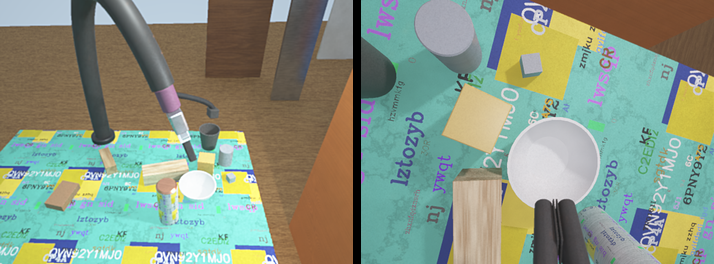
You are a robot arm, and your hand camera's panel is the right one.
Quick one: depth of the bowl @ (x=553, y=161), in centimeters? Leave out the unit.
23.4
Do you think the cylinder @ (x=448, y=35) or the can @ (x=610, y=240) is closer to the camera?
cylinder
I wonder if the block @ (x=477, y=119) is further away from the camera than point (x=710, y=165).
No.
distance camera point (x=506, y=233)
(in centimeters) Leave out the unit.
23.4
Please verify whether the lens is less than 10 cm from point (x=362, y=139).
No.
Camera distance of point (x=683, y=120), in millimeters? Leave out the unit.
274
